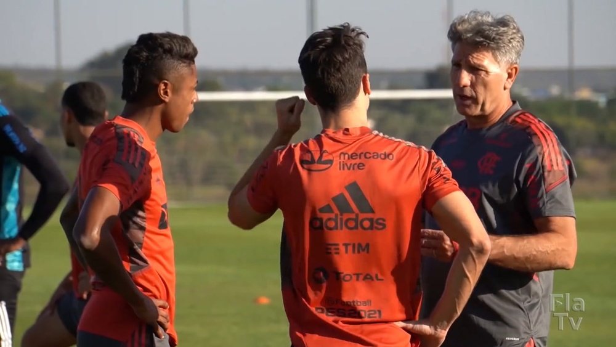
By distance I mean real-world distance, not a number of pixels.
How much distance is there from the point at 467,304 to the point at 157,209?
135 cm

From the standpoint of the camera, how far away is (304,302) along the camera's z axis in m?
6.40

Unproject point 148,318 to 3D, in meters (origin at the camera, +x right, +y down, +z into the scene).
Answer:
(-0.62, 0.56, 7.50)

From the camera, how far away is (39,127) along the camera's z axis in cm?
5075

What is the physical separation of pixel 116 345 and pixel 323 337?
4.83 feet

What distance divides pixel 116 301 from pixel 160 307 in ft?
0.60

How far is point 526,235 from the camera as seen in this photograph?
7.47 metres

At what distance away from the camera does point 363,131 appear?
256 inches

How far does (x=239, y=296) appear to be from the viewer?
21.6 metres

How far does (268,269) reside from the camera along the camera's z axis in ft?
85.0

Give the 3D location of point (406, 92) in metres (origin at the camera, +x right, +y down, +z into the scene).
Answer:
(2.52, -2.07, 49.31)

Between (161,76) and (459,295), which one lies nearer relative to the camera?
(459,295)

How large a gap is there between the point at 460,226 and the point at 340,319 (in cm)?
51

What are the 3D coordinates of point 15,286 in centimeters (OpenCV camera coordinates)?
(-174, 68, 1152)

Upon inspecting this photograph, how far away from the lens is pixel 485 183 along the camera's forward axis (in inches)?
307

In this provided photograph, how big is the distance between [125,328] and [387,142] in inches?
65.4

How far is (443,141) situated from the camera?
8555mm

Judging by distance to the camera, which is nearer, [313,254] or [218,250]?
[313,254]

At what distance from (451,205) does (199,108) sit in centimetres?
4317

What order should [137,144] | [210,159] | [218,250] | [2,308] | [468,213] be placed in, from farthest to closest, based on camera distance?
[210,159], [218,250], [2,308], [137,144], [468,213]

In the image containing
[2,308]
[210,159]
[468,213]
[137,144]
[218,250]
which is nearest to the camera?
[468,213]

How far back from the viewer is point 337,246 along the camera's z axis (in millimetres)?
6312

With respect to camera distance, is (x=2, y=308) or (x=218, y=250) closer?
(x=2, y=308)
